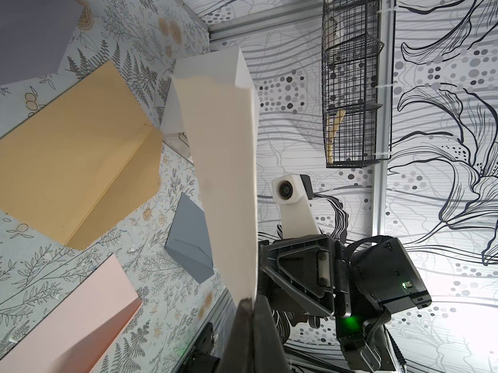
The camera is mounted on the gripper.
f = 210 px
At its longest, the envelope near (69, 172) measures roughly 8.5 inches.
